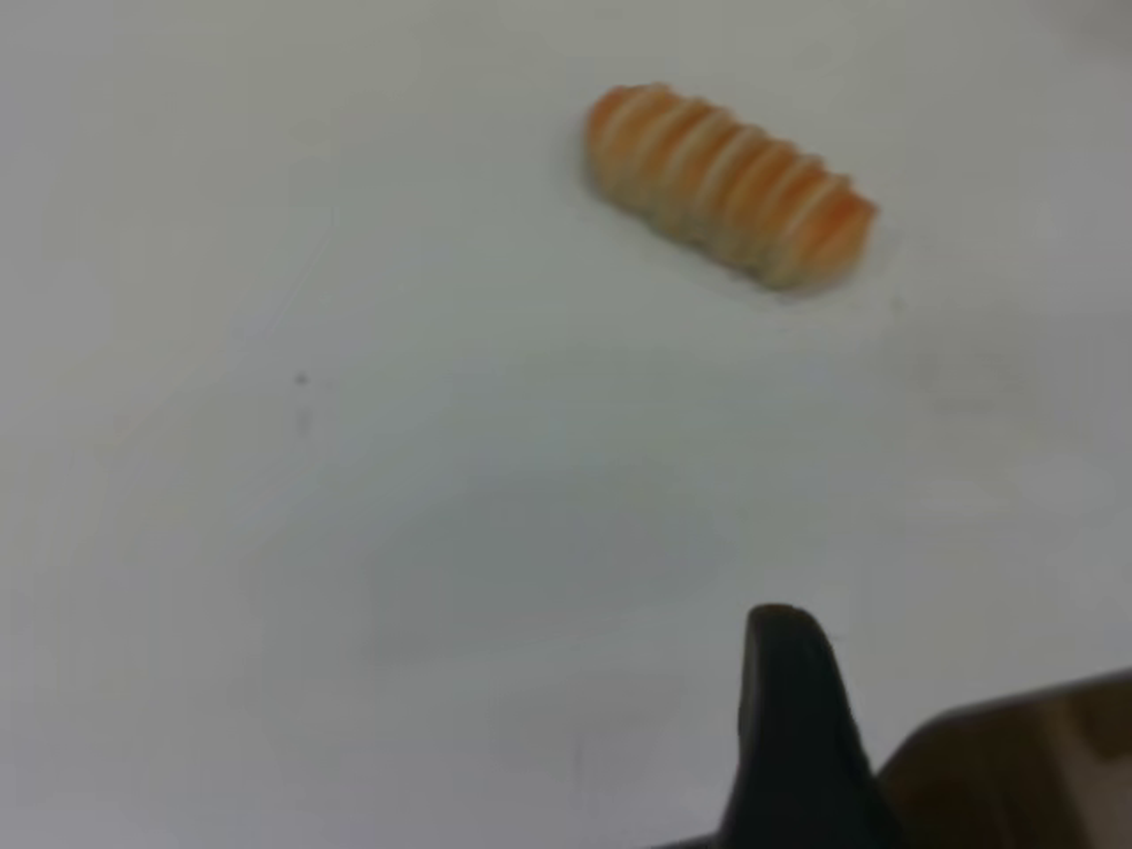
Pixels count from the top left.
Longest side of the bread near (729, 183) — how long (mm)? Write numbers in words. One hundred forty-three millimetres.
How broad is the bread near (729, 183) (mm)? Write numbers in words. Sixty millimetres.
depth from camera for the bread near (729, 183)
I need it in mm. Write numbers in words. Four hundred eighty millimetres.
